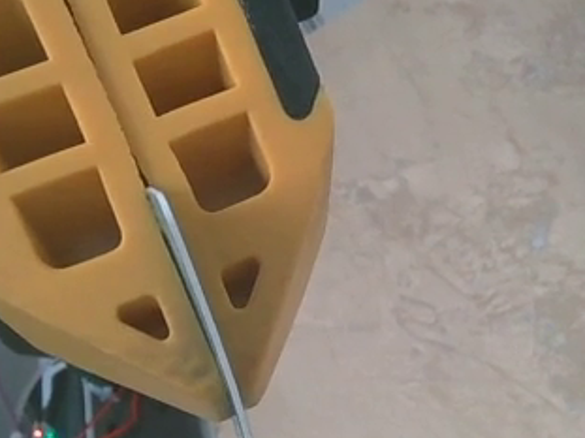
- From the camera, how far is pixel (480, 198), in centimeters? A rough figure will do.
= 45
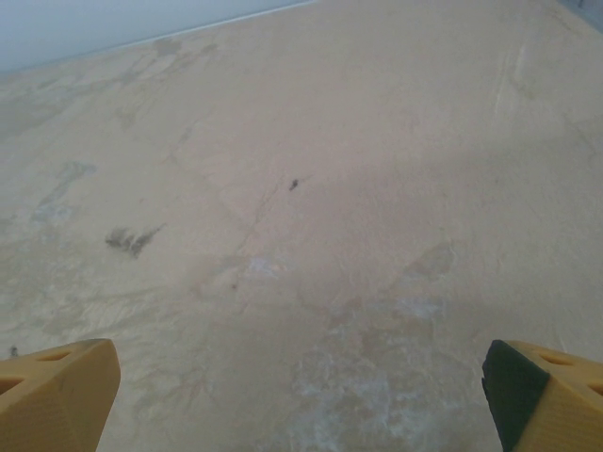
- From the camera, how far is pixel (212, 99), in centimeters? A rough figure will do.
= 29
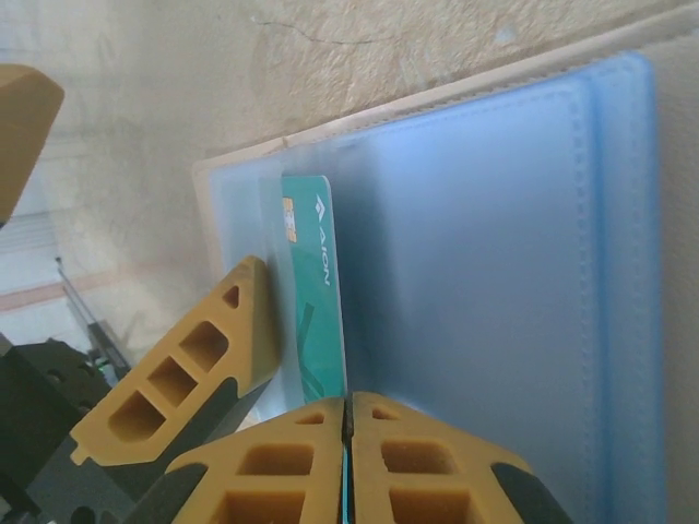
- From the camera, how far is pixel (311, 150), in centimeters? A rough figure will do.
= 11
